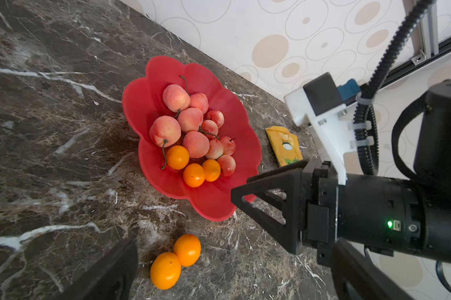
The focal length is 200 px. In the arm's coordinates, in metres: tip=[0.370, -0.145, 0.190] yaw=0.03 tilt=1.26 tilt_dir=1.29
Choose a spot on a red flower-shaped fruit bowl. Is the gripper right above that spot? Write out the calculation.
Red flower-shaped fruit bowl: pixel (142, 105)
Spot straight below the gripper: (109, 278)
Error right in the image ~ -0.034 m (measured parallel to the ground, though from here the point appears right of the landing spot)
Error up in the image ~ 0.181 m
Image right, in the arm's axes = (cos(yaw), sin(yaw)) = (cos(0.03), sin(0.03)) = (1.000, 0.030)
Image up, in the arm's axes = (-sin(yaw), cos(yaw)) = (-0.030, 1.000)
Move = error right * image right + error up * image up = -0.034 * (1.000, 0.030) + 0.181 * (-0.030, 1.000) = (-0.039, 0.180) m
New position = tip + move = (0.370, -0.145) + (-0.039, 0.180) = (0.331, 0.035) m
Length of the move = sqrt((-0.039)**2 + 0.180**2) = 0.184 m
Lined up (within 0.02 m)? 0.184 >= 0.02, so no
